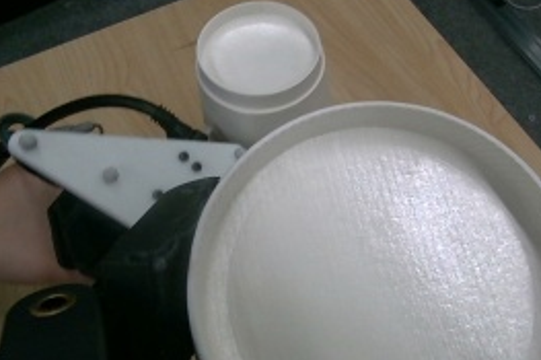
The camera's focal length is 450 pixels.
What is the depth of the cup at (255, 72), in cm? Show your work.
True size: about 6.2 cm
Edges: (198, 82), (324, 61)
Apparent size = sqrt((324 - 198)^2 + (82 - 61)^2) = 128 px
Depth = focal length * true size / apparent size = 450 * 6.2 / 128 = 21.8 cm
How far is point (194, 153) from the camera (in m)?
0.197
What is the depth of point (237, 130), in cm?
22.0
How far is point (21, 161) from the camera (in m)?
0.155
